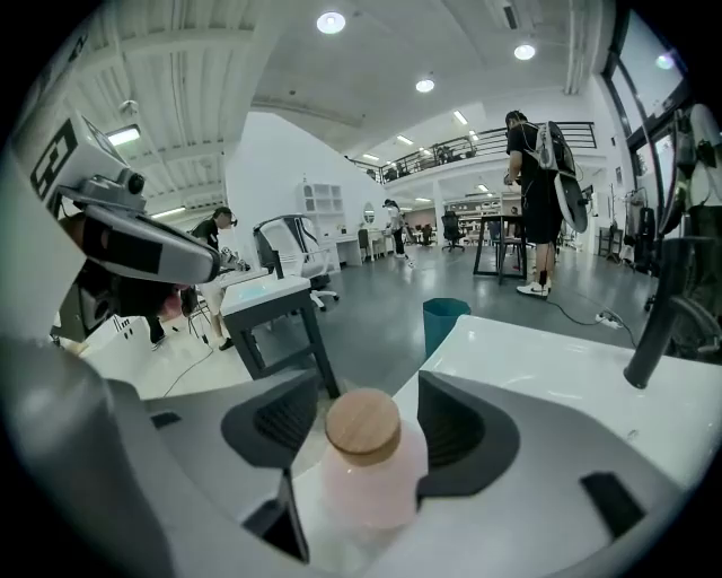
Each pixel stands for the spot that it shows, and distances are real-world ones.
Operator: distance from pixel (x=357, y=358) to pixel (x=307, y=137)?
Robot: 4.43 metres.
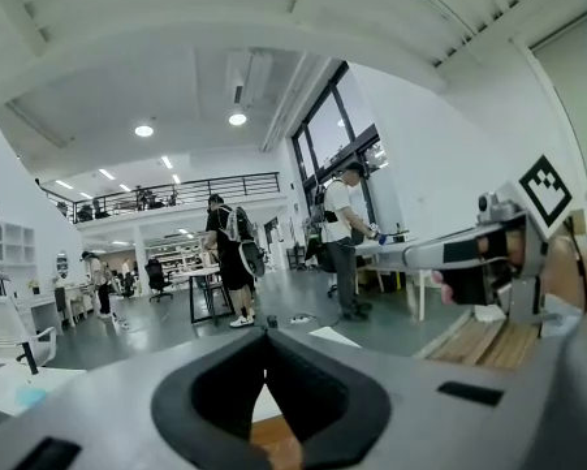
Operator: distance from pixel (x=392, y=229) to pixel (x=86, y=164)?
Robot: 10.36 metres.
